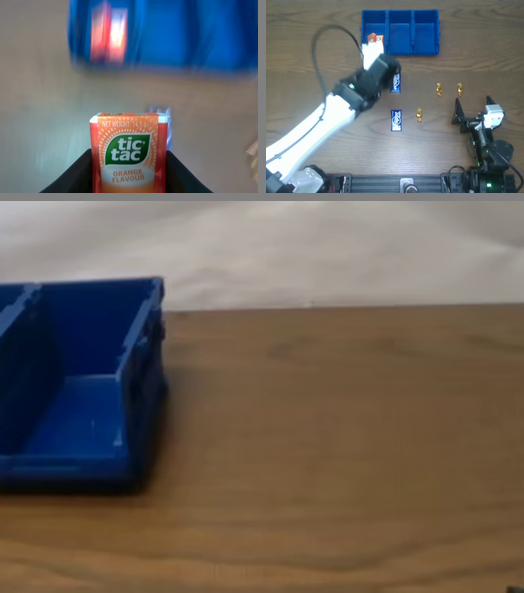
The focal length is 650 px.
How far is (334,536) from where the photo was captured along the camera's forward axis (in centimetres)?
35.7

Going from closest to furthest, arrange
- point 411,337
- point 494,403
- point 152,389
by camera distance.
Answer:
point 152,389
point 494,403
point 411,337

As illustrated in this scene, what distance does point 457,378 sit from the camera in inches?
19.67

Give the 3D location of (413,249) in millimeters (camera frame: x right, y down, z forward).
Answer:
(131, -129, 585)

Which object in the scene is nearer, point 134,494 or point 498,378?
point 134,494

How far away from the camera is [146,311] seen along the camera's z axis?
1.374 feet

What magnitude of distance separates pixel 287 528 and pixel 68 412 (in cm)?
19.5

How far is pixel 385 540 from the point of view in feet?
1.162

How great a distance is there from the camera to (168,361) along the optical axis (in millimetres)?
534

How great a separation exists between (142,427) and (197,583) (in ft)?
0.371

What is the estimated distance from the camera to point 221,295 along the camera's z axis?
0.608 m

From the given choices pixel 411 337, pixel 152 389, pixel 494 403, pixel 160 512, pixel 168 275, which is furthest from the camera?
pixel 168 275

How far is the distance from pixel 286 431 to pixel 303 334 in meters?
0.148

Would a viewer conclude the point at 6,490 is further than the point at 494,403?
No

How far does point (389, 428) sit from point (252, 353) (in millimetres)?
147

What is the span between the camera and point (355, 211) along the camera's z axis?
56.7cm

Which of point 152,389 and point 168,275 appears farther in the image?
point 168,275

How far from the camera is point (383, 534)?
0.359 meters

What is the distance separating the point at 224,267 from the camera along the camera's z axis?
0.594 m

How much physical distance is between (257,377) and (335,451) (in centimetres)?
11.0

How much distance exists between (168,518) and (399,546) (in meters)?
0.127

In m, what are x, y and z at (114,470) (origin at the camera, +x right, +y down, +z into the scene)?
(-0.084, 0.042, 0.363)

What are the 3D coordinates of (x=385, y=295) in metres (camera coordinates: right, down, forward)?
(0.111, -0.093, 0.607)
